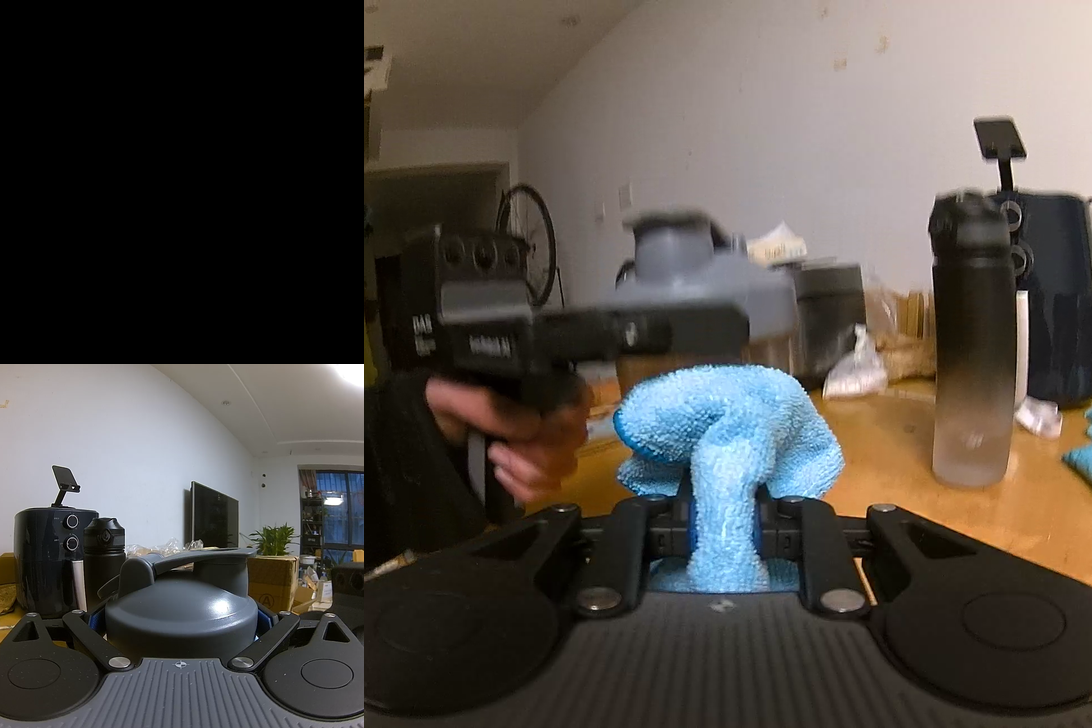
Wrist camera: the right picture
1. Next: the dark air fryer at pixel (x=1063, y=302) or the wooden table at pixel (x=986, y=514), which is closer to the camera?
The wooden table
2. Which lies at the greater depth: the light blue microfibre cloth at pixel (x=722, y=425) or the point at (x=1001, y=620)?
The light blue microfibre cloth at pixel (x=722, y=425)
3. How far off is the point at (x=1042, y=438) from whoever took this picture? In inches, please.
14.2 inches
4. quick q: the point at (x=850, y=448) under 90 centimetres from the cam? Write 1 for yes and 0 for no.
1
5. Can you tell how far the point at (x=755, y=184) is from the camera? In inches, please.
47.8 inches
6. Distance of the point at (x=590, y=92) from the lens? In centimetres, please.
173.0 centimetres
